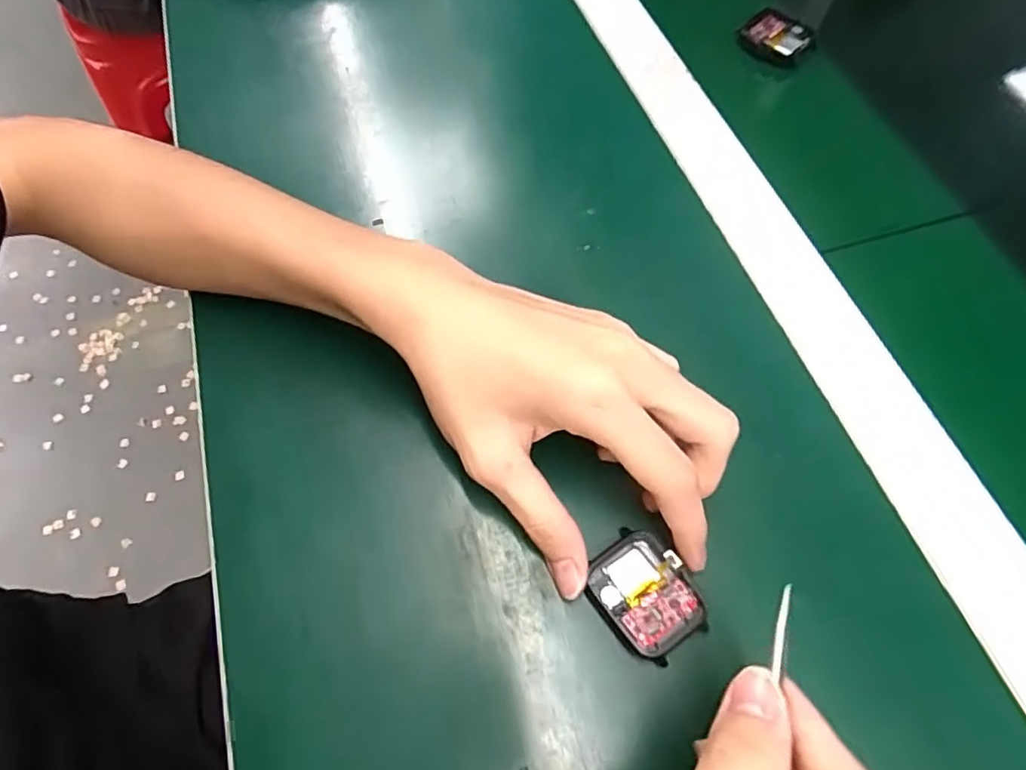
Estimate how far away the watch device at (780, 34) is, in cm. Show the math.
Opposite edges: (745, 22), (805, 54)
Actual span ~ 4.6 cm
Span in pixels = sqrt((805 - 745)**2 + (54 - 22)**2) = 68 px
Focal length ~ 600 px
Distance from the camera = focal length * actual span / span in pixels = 600 * 4.6 / 68 = 40.6 cm
